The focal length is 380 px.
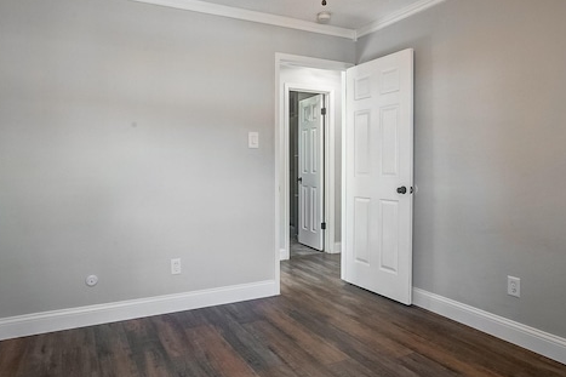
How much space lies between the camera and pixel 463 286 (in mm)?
3023

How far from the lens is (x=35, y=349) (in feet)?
8.04

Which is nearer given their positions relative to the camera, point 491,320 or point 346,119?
point 491,320

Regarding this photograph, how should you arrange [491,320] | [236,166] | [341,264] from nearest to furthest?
[491,320] → [236,166] → [341,264]

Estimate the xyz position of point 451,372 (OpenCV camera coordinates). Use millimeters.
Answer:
(964, 1059, 2305)

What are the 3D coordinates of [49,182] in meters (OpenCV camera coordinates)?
(-1.68, -0.04, 2.65)

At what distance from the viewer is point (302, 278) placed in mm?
4129

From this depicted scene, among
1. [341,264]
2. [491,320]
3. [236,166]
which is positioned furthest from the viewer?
[341,264]

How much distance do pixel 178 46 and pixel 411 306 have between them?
9.60ft

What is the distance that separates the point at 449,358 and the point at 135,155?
2587mm

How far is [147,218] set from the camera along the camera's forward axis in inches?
118

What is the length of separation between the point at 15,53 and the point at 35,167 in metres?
0.80

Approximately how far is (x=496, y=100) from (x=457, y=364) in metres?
1.77

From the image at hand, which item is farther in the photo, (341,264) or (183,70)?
(341,264)

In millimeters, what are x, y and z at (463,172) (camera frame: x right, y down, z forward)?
(1373, -124, 3000)

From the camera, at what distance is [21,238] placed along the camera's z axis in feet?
8.46

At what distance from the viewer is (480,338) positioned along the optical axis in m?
2.77

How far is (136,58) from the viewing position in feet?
9.52

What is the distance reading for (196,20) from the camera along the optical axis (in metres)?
3.13

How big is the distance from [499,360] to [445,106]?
6.02ft

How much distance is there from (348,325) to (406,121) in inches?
67.4

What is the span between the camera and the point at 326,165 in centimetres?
511
